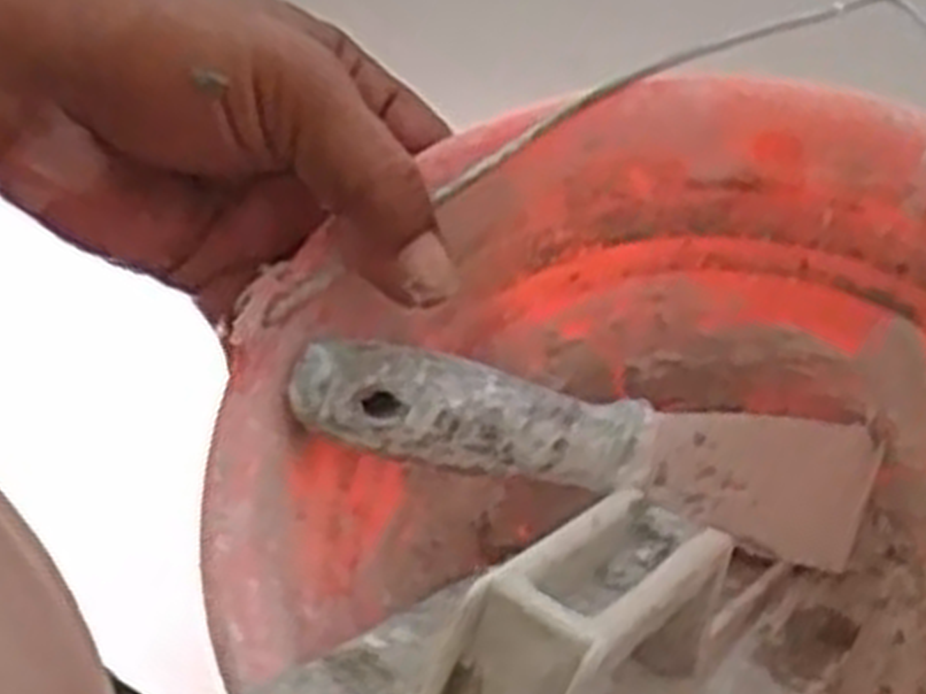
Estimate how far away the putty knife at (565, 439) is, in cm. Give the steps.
Edges: (296, 361), (867, 502)
Physical size across the line of sight ≈ 17.0 cm
Size in pixels = √((867 − 296)² + (502 − 361)²) = 588 px
Focal length ≈ 1390 px
Depth = focal length × physical size ÷ size in pixels = 1390 × 17.0 ÷ 588 = 40.2 cm
